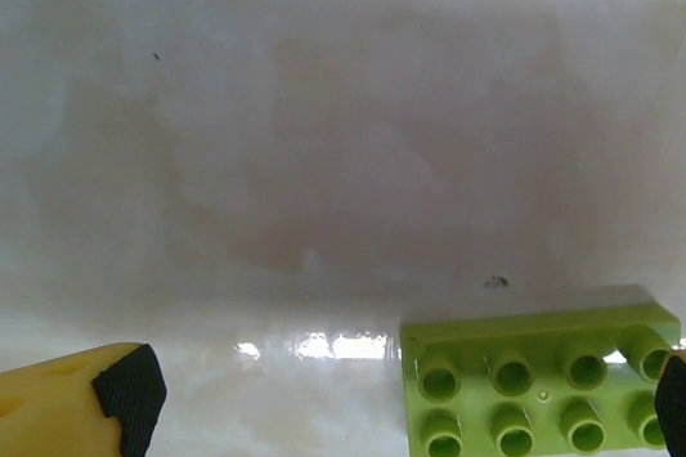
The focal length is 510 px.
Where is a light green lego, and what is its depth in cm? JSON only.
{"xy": [519, 388], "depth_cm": 11.1}
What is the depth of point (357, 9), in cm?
11.1
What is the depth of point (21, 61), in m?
0.112
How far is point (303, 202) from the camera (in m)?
0.117
